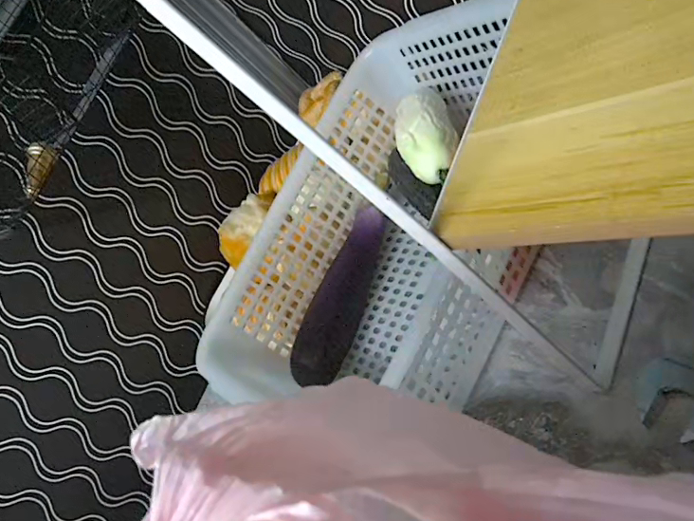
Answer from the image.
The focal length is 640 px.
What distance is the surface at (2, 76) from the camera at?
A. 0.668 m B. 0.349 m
A. 0.668 m

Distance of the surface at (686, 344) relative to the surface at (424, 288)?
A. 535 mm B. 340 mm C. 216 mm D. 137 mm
C. 216 mm

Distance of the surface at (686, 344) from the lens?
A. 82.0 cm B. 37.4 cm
B. 37.4 cm

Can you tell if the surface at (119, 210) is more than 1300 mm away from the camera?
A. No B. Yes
A. No

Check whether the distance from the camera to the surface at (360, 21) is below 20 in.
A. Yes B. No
B. No

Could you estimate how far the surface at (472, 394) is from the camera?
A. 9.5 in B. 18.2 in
B. 18.2 in

